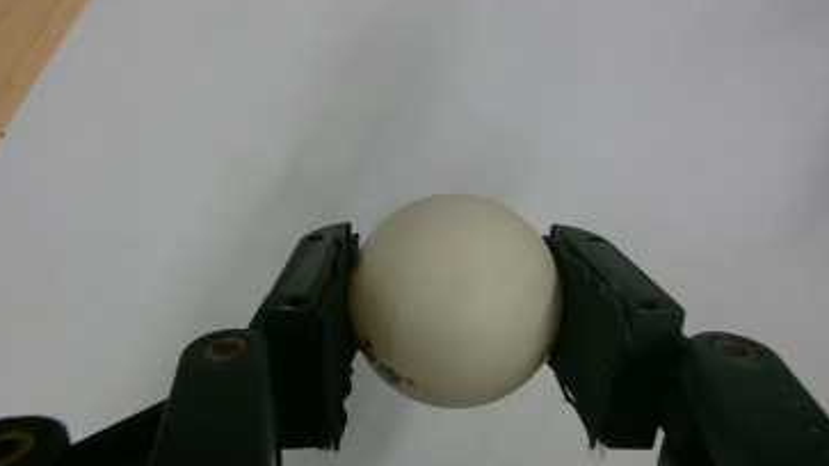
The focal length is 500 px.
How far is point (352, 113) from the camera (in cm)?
23.2
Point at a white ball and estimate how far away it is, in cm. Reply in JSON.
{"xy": [455, 291], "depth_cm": 7.2}
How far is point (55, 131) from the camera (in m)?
0.251
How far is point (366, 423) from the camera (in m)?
0.210
